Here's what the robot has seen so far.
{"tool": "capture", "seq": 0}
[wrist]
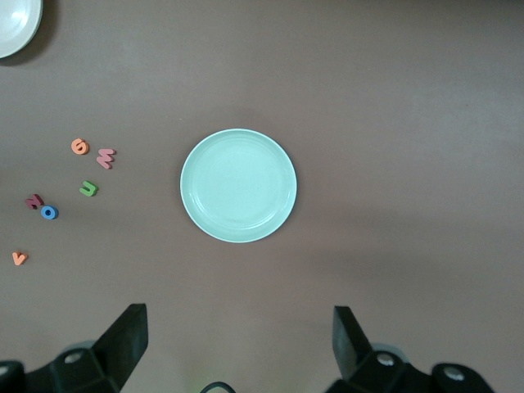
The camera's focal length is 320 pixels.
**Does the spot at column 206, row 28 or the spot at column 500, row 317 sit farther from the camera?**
The spot at column 500, row 317

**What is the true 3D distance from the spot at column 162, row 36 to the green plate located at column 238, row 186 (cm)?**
27.7 cm

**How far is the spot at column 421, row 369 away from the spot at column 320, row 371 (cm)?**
20.7 cm

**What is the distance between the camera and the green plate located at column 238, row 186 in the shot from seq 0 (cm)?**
56.3 cm

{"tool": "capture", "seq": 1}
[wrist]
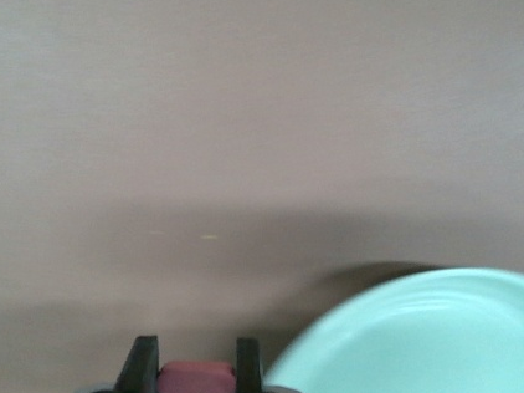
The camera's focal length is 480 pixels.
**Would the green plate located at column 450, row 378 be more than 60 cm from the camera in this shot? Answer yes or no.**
No

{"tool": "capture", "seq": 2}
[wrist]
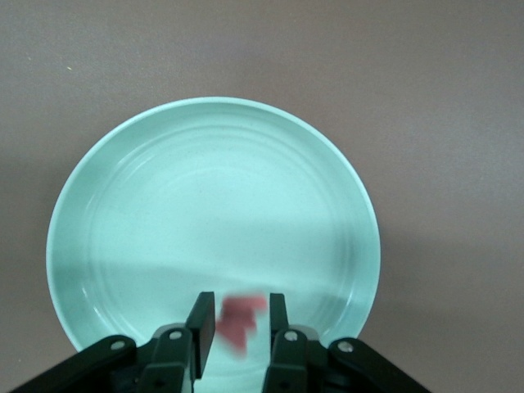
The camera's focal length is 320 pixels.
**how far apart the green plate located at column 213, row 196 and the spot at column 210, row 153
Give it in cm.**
2.8 cm

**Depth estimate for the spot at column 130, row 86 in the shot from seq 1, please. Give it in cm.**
20.7 cm

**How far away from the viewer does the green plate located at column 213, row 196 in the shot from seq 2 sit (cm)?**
20.4 cm

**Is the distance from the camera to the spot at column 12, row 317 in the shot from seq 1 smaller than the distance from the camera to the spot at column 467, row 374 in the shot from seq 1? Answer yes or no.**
Yes

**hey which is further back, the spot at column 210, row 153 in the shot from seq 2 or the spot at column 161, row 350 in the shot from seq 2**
The spot at column 210, row 153 in the shot from seq 2

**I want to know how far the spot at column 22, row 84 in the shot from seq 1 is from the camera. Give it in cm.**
19.9 cm

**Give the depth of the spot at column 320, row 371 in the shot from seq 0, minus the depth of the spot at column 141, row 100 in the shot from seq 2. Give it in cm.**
45.1 cm

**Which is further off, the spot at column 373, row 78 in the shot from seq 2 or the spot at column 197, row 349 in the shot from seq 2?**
The spot at column 373, row 78 in the shot from seq 2

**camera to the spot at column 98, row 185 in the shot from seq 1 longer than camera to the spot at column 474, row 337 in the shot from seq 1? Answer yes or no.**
No

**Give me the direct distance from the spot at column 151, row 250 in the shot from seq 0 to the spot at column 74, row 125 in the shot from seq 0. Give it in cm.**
26.0 cm

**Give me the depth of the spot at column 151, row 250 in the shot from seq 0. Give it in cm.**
59.7 cm

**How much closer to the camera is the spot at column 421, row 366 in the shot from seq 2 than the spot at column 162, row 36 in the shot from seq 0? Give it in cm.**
28.1 cm

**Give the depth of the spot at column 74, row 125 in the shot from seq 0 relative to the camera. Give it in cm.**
54.7 cm

